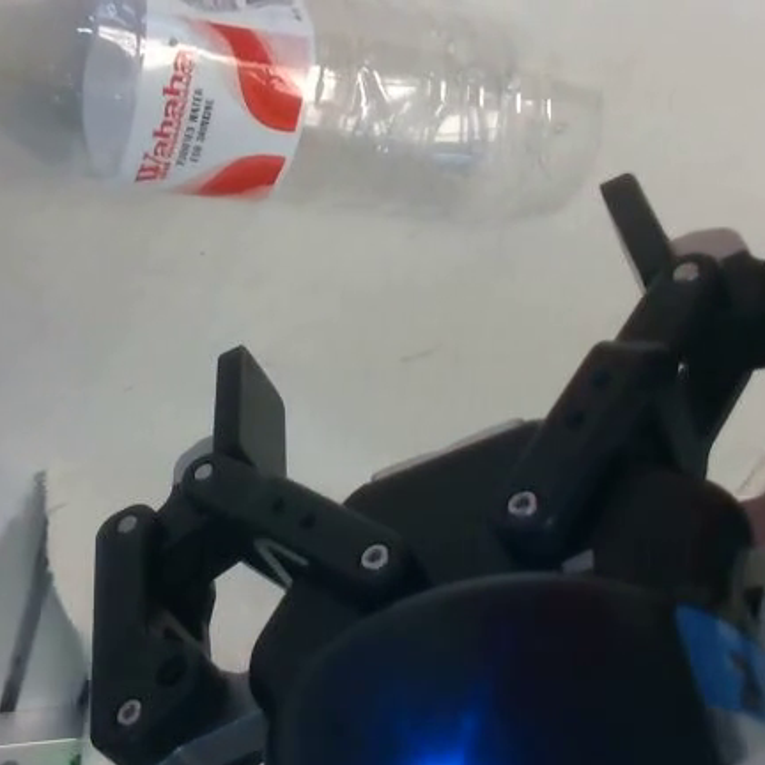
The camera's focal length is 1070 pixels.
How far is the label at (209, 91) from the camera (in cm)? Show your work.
Actual span ≈ 4.6 cm
Endpoints: (141, 80), (302, 107)
Span in pixels = √((302 - 141)² + (107 - 80)²) = 163 px
Distance = focal length · actual span / span in pixels = 1070 · 4.6 / 163 = 30.2 cm
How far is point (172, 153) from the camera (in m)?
0.301
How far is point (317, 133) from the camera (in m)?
0.310
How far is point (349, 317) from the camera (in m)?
0.445
